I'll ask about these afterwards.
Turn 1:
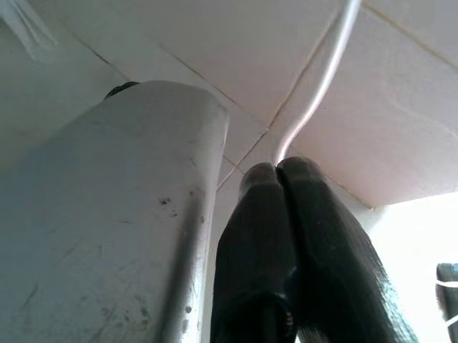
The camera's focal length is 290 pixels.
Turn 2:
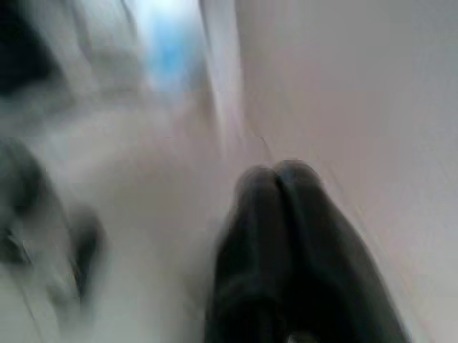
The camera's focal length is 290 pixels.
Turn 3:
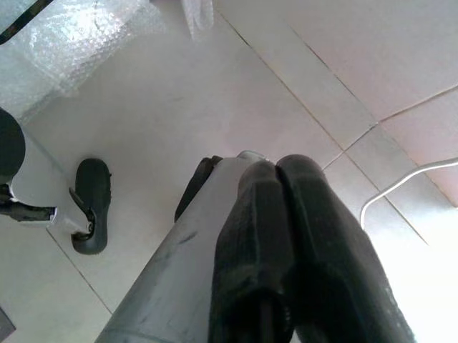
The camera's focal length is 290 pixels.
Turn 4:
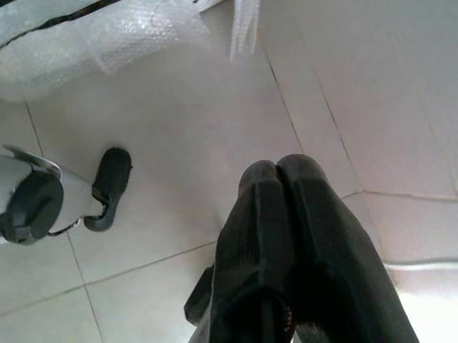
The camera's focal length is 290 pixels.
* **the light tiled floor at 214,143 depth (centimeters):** 65
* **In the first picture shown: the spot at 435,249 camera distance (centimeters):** 48
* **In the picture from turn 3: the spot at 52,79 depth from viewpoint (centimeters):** 46
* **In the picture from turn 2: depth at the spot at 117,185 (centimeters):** 77
